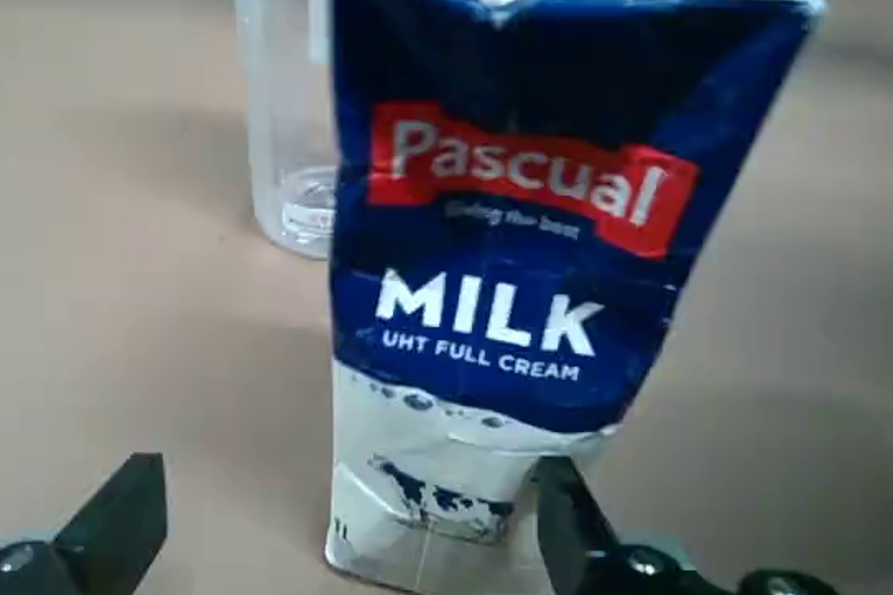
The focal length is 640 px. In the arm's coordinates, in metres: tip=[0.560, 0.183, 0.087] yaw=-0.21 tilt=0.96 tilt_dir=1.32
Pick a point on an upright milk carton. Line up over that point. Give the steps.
Upright milk carton: at (502, 263)
Going straight down, the gripper lands at: (353, 554)
Error right in the image ≈ 0.027 m
Error up in the image ≈ 0.009 m
Image right, in the arm's axes = (cos(yaw), sin(yaw)) = (cos(-0.21), sin(-0.21)) = (0.978, -0.208)
Image up, in the arm's axes = (-sin(yaw), cos(yaw)) = (0.208, 0.978)
Move = error right × image right + error up × image up = 0.027 × (0.978, -0.208) + 0.009 × (0.208, 0.978) = (0.028, 0.003) m
New position = tip + move = (0.560, 0.183) + (0.028, 0.003) = (0.588, 0.186) m
Distance to move = √(0.028² + 0.003²) = 0.028 m
Lined up before the move (within 0.02 m)? 0.028 ≥ 0.02, so no
